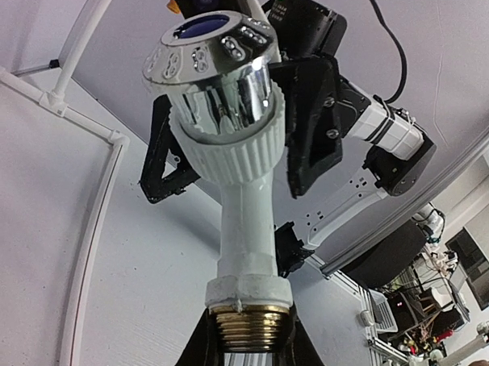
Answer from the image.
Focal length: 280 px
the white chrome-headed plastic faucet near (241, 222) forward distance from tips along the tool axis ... 1.6 centimetres
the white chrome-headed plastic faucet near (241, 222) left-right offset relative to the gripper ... Left by 0.4 centimetres
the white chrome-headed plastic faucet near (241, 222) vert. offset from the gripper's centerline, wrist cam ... Up by 3.2 centimetres
